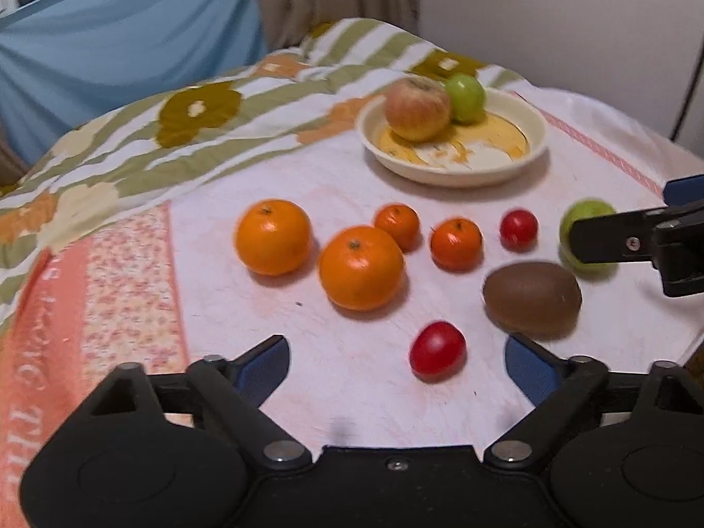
After a quarter turn clockwise of the image, which of the red tomato @ (437, 351) or the orange @ (363, 263) lies closer to the right edge?

the orange

Under the rule 'ignore the red apple @ (418, 104) unless it is the farther of it and the orange @ (363, 263) from the lens', is the red apple @ (418, 104) ignored?

no

Mirror this picture across its vertical midline: is the plate @ (466, 158) now left or right of centre?

left

Suppose you skip the red apple @ (418, 104) except when it is farther from the camera than the orange @ (363, 263). Do you skip the red apple @ (418, 104)?

no

Would turning the camera left reduce the error in centring the plate @ (466, 158)?

no

